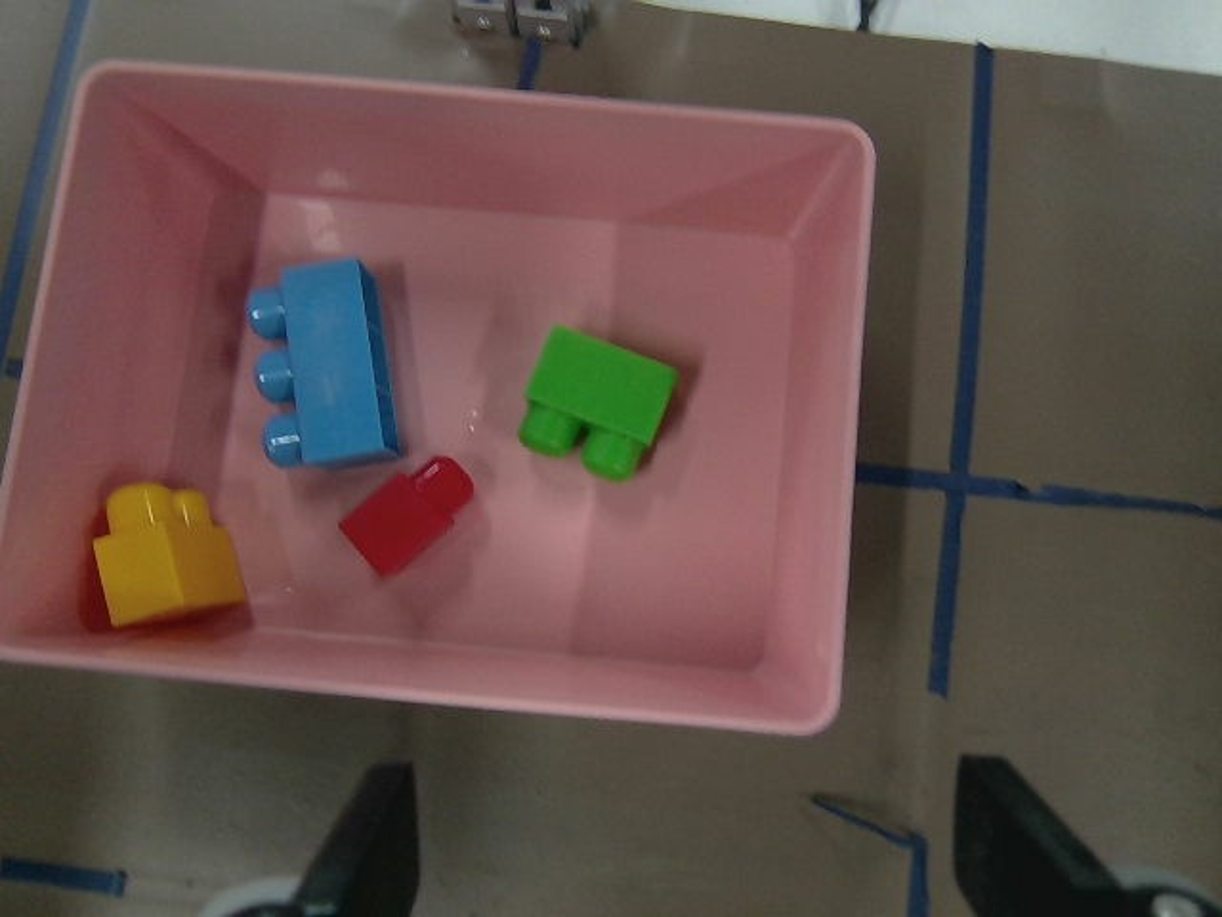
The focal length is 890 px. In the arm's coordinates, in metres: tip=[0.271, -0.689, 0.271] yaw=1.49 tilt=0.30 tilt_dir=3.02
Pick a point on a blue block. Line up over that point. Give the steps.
Blue block: at (333, 371)
Going straight down, the gripper lands at: (643, 697)
Offset right in the image ≈ -0.138 m
Offset up in the image ≈ 0.145 m
Image right, in the arm's axes = (cos(yaw), sin(yaw)) = (cos(1.49), sin(1.49)) = (0.081, 0.997)
Image up, in the arm's axes = (-sin(yaw), cos(yaw)) = (-0.997, 0.081)
Move = offset right * image right + offset up * image up = -0.138 * (0.081, 0.997) + 0.145 * (-0.997, 0.081) = (-0.156, -0.126) m
Goal = tip + move = (0.271, -0.689) + (-0.156, -0.126) = (0.115, -0.815) m
Distance to move = sqrt((-0.156)^2 + (-0.126)^2) = 0.201 m
Lined up already (within 0.02 m)? 0.201 >= 0.02, so no
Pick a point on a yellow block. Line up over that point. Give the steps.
Yellow block: at (167, 564)
Going straight down, the gripper lands at: (643, 697)
Offset right in the image ≈ -0.197 m
Offset up in the image ≈ 0.056 m
Image right, in the arm's axes = (cos(yaw), sin(yaw)) = (cos(1.49), sin(1.49)) = (0.081, 0.997)
Image up, in the arm's axes = (-sin(yaw), cos(yaw)) = (-0.997, 0.081)
Move = offset right * image right + offset up * image up = -0.197 * (0.081, 0.997) + 0.056 * (-0.997, 0.081) = (-0.072, -0.192) m
Goal = tip + move = (0.271, -0.689) + (-0.072, -0.192) = (0.199, -0.881) m
Distance to move = sqrt((-0.072)^2 + (-0.192)^2) = 0.205 m
Lined up already (within 0.02 m)? 0.205 >= 0.02, so no
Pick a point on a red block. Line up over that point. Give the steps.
Red block: at (405, 514)
Going straight down, the gripper lands at: (643, 697)
Offset right in the image ≈ -0.105 m
Offset up in the image ≈ 0.079 m
Image right, in the arm's axes = (cos(yaw), sin(yaw)) = (cos(1.49), sin(1.49)) = (0.081, 0.997)
Image up, in the arm's axes = (-sin(yaw), cos(yaw)) = (-0.997, 0.081)
Move = offset right * image right + offset up * image up = -0.105 * (0.081, 0.997) + 0.079 * (-0.997, 0.081) = (-0.087, -0.098) m
Goal = tip + move = (0.271, -0.689) + (-0.087, -0.098) = (0.184, -0.787) m
Distance to move = sqrt((-0.087)^2 + (-0.098)^2) = 0.131 m
Lined up already (within 0.02 m)? 0.131 >= 0.02, so no
